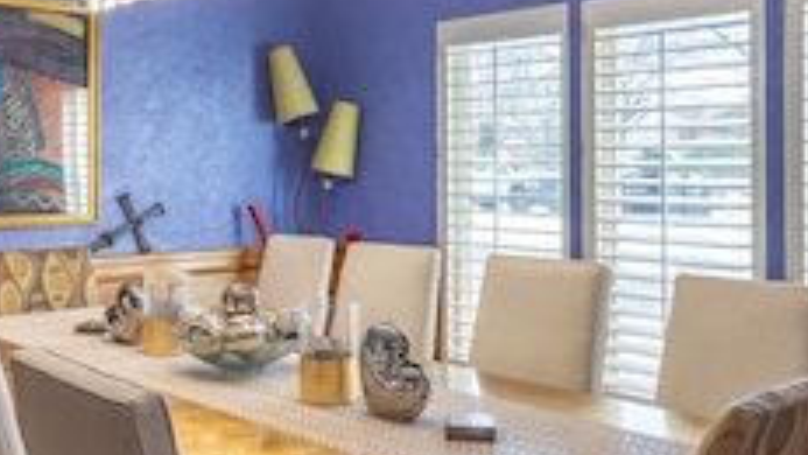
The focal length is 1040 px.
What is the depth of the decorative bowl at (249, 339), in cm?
260.4
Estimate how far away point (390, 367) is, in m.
2.213
